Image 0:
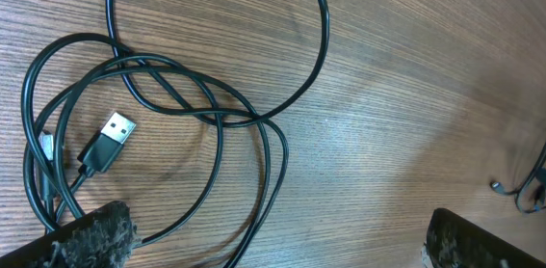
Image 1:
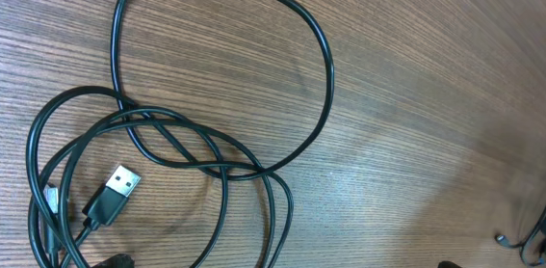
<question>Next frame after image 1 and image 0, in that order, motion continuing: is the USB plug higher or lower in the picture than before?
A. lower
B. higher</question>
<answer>B.</answer>
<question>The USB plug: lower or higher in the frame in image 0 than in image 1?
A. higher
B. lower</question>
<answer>A.</answer>
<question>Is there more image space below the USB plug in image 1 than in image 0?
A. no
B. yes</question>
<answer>A.</answer>
